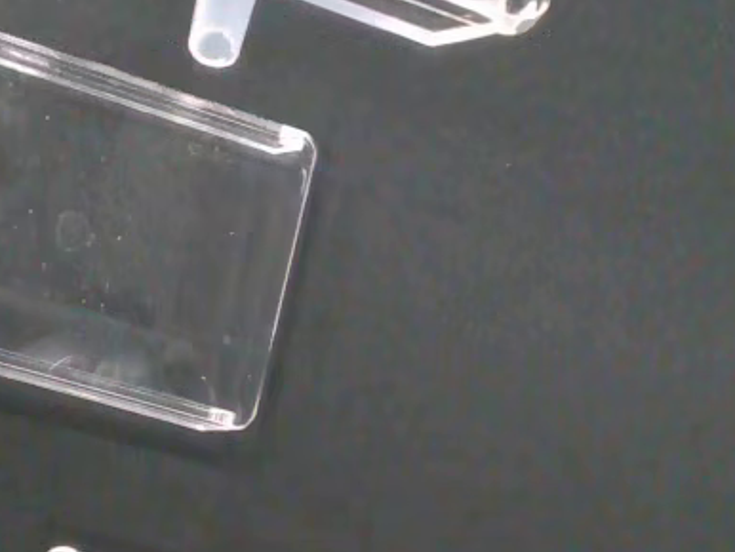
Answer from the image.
how far away is the spot at pixel (225,400) from the camera in this shot
Options: 151 millimetres | 323 millimetres
323 millimetres
how far away is the spot at pixel (128,162) from the camera in this shot
Options: 339 millimetres | 162 millimetres | 710 millimetres
339 millimetres
how far away is the base plate at (105,286) from the camera in this shot
Options: 174 millimetres | 600 millimetres | 324 millimetres
324 millimetres
how far away is the spot at pixel (692,505) from the camera in this shot
Options: 228 millimetres | 357 millimetres
357 millimetres
how far away is the spot at pixel (627,98) from the camera in this shot
Options: 844 millimetres | 405 millimetres | 194 millimetres
405 millimetres
